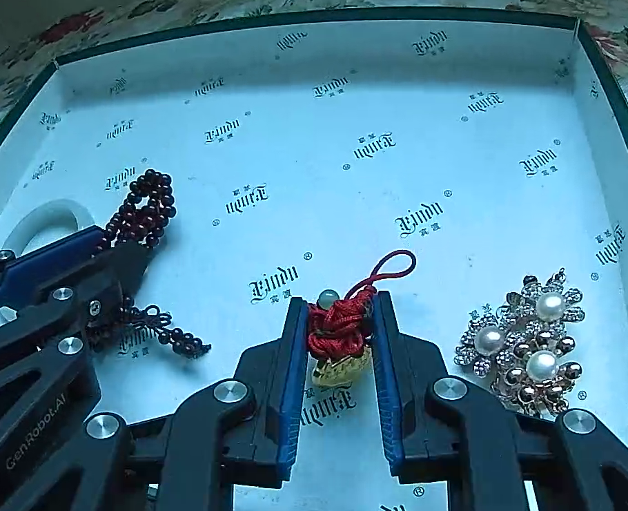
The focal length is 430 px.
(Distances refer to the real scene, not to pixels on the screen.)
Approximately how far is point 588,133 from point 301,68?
0.149 metres

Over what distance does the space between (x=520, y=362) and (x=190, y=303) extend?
11.7 cm

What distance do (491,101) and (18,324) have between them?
0.688ft

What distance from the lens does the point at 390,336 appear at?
101 millimetres

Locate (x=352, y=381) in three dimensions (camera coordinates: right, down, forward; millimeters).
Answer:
(12, 40, 129)

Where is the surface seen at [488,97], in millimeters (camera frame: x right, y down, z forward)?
(83, -74, 180)

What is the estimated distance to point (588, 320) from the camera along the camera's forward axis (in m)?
0.122

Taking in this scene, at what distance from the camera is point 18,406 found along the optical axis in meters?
0.073

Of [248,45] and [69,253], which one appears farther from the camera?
[248,45]

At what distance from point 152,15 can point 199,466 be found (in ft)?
1.368

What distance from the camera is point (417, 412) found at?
78 millimetres

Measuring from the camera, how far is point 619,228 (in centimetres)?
12.9

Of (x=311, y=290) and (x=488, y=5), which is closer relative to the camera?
(x=311, y=290)

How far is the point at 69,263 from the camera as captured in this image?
146mm

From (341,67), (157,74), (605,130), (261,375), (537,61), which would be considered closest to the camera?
(261,375)

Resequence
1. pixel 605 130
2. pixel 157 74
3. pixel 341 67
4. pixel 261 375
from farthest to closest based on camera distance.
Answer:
pixel 157 74 → pixel 341 67 → pixel 605 130 → pixel 261 375

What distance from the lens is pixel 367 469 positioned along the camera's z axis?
4.61 inches

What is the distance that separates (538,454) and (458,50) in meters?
0.184

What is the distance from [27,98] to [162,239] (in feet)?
0.539

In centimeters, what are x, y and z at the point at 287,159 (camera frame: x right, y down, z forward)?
(-1.2, -4.2, 18.4)

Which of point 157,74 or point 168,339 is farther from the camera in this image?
point 157,74

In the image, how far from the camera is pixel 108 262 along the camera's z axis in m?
0.149

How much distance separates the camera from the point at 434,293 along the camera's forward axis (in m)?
0.141
